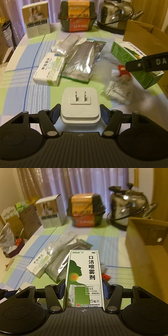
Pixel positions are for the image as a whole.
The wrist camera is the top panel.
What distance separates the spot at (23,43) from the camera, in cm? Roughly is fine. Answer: Depth: 38 centimeters.
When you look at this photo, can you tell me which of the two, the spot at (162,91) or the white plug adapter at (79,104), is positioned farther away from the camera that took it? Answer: The spot at (162,91) is the more distant one.
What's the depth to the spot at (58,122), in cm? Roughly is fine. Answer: Estimated at 19 centimeters.
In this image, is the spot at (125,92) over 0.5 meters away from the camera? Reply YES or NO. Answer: NO
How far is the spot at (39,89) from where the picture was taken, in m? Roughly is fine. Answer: It's 0.24 meters away.
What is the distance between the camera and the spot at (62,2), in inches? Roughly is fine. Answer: The depth is 13 inches.
